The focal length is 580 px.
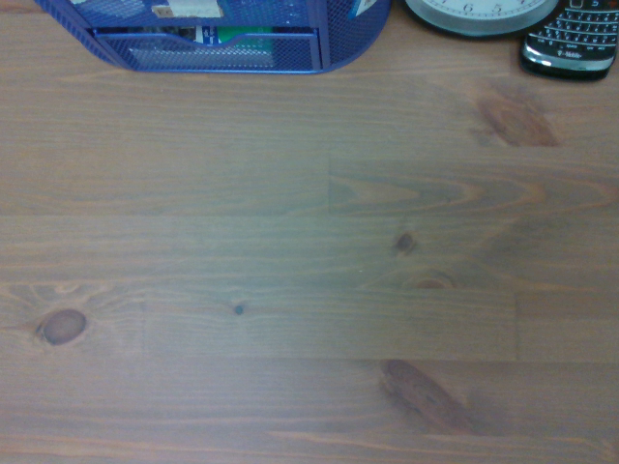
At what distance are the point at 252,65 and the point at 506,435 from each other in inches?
9.76

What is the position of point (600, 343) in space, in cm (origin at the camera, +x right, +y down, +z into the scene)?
(15.5, 6.3, 31.7)

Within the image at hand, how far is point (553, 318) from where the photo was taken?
0.319 m

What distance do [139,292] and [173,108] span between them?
0.360ft

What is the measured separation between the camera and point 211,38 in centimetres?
32.1

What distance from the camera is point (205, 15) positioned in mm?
296

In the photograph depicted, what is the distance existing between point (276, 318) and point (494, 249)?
127 mm

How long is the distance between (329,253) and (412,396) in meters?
0.089

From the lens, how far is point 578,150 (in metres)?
0.332

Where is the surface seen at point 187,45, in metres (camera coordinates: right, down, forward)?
(-0.068, -0.100, 0.327)

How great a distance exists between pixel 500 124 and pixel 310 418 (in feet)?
0.642

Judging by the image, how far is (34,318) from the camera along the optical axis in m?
0.336

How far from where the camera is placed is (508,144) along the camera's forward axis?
1.096ft

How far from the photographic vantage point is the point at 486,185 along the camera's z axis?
33.2cm

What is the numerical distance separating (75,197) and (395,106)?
194mm

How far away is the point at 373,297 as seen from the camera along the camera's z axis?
1.071 ft

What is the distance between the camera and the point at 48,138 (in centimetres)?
35.2

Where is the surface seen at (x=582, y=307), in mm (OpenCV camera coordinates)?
(147, 44, 319)
